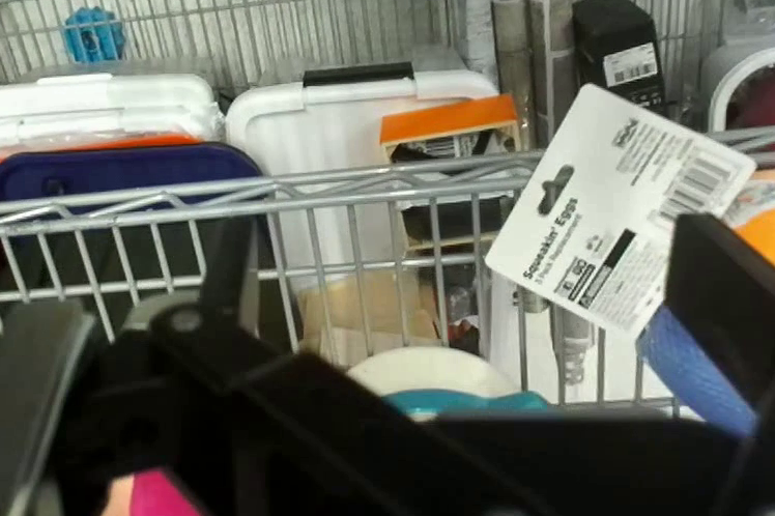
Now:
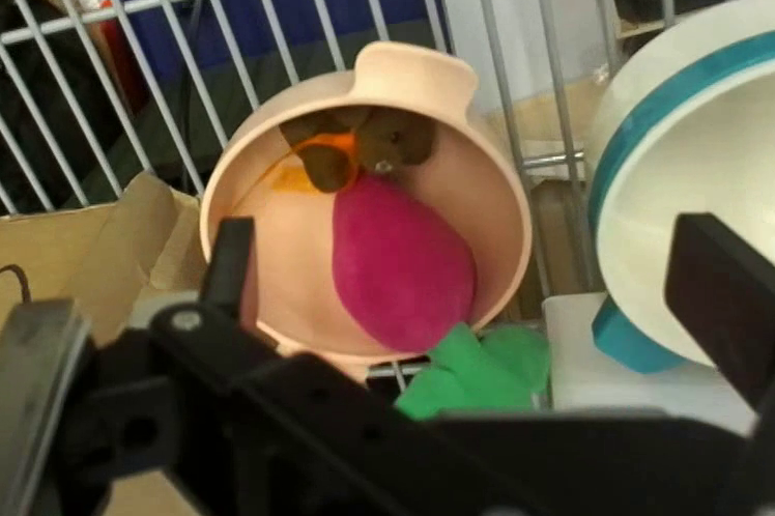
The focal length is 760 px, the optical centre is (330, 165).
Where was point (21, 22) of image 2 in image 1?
out of view
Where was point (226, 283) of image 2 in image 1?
on the gripper
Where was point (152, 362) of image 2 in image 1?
on the gripper
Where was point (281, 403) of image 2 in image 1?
on the gripper
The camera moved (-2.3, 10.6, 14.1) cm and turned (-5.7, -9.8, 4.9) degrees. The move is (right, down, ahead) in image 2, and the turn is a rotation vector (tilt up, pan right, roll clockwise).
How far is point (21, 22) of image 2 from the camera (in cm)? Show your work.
Same point in image 1: out of view, so can't triangulate
Depth ~ 72.8 cm
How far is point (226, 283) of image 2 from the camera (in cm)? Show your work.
Same point in image 1: it moves with the camera, so can't triangulate
Depth ~ 13.1 cm
